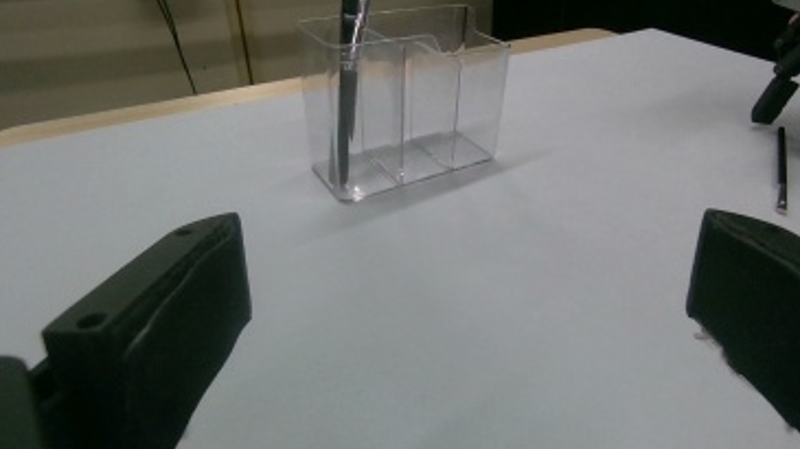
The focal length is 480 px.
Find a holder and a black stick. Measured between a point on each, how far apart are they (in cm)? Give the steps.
Holder: at (406, 101), depth: about 28.5 cm
Black stick: at (781, 167), depth: about 35.6 cm
Gap in the image plane: about 28.4 cm
Depth gap = 35.6 - 28.5 = 7.1 cm
Total distance = sqrt(gap in the image plane^2 + depth gap^2) = sqrt(28.4^2 + 7.1^2) = 29.3 cm
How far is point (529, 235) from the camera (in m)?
0.283
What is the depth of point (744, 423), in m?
0.186
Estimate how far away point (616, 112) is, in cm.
44.2
